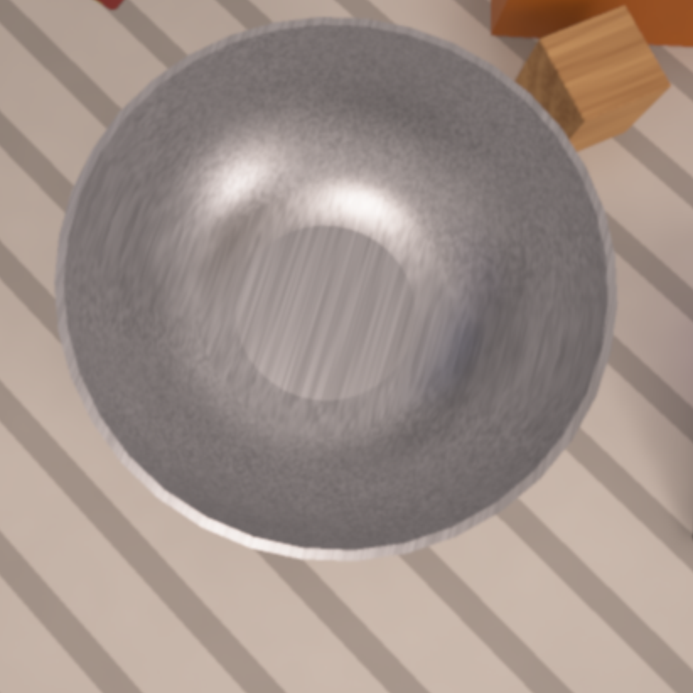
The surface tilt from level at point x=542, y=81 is 90 degrees.
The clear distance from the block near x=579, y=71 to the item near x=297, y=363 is 1.2 in.
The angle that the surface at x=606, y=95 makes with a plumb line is 90 degrees.
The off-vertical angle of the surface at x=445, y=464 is 35 degrees.
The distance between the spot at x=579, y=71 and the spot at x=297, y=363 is 6.1 in.
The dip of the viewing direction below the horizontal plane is 79 degrees.
